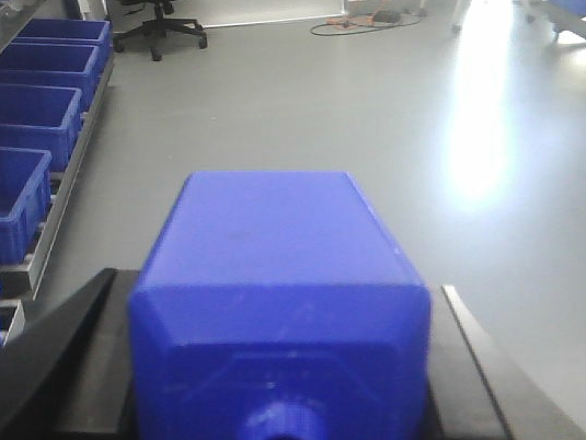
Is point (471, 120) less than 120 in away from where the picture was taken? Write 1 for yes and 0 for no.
1
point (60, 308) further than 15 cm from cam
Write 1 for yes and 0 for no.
0
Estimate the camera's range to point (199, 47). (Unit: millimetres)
Approx. 3468 mm
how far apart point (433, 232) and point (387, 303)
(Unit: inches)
Approx. 69.0 in
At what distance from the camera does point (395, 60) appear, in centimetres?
Approx. 306.9 cm
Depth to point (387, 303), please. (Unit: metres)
Approx. 0.080 m
